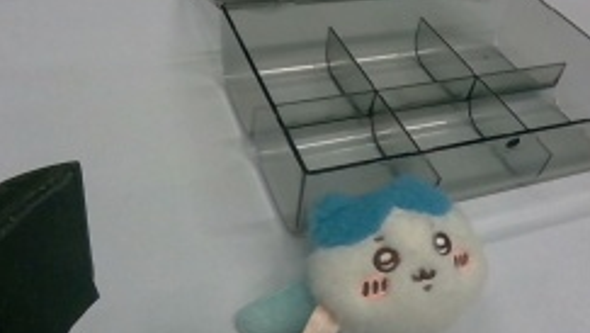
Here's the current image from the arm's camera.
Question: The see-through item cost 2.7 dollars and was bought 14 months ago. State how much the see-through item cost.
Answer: The see-through item cost 2.7 dollars.

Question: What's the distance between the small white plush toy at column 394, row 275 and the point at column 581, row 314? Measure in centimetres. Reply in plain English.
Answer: The distance separating the small white plush toy at column 394, row 275 and the point at column 581, row 314 is roughly 9.1 centimetres.

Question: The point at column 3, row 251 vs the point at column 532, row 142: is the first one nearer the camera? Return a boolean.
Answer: True

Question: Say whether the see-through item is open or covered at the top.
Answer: It is open at the top.

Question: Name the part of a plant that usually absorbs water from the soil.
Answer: The roots usually absorb water from the soil.

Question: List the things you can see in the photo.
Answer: Plush toy, clear divided container, dark object, white surface

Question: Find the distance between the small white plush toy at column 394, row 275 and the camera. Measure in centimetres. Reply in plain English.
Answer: Along the camera's viewing axis, the small white plush toy at column 394, row 275 is 17.4 centimetres out.

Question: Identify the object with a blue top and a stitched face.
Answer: It is a plush toy.

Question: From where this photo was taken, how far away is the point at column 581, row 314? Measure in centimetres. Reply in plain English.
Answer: Relative to the camera, the point at column 581, row 314 sits at a depth of 20.8 centimetres.

